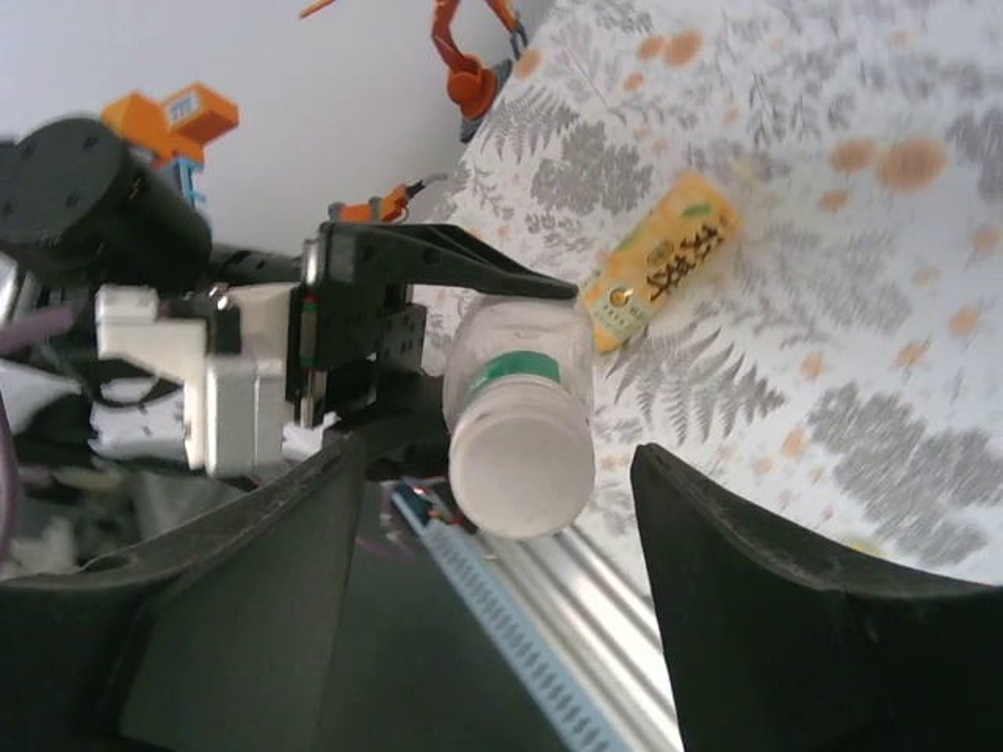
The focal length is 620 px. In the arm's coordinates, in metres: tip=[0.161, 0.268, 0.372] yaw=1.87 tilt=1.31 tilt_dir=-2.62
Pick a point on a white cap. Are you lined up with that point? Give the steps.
White cap: at (521, 450)
Where the gripper would land if lowered straight down: (571, 474)
Error right in the image ≈ -0.011 m
Error up in the image ≈ 0.006 m
Image right, in the arm's axes = (cos(yaw), sin(yaw)) = (cos(1.87), sin(1.87)) = (-0.295, 0.956)
Image up, in the arm's axes = (-sin(yaw), cos(yaw)) = (-0.956, -0.295)
Move = error right × image right + error up × image up = -0.011 × (-0.295, 0.956) + 0.006 × (-0.956, -0.295) = (-0.002, -0.012) m
Goal = tip + move = (0.161, 0.268) + (-0.002, -0.012) = (0.159, 0.256) m
Distance to move = √((-0.002)² + (-0.012)²) = 0.012 m
Lined up (within 0.02 m)? 0.012 < 0.02, so yes
